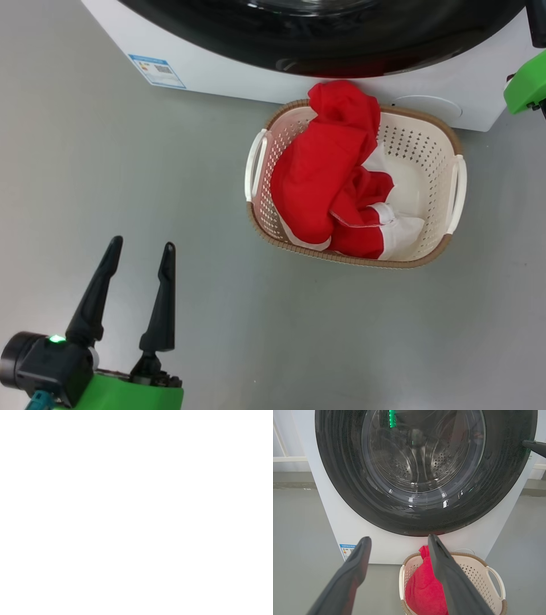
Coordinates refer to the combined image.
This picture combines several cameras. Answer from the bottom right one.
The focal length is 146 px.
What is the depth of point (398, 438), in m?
0.336
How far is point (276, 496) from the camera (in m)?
1.006
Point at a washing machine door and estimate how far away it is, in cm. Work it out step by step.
Position in the image: (339, 469)
Opposite edges: (327, 473), (521, 473)
Apparent size = 521 - 327 = 194 px
True size ≈ 43.4 cm
Depth = focal length * true size / apparent size = 146 * 43.4 / 194 = 32.7 cm
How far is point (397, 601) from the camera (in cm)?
47.0
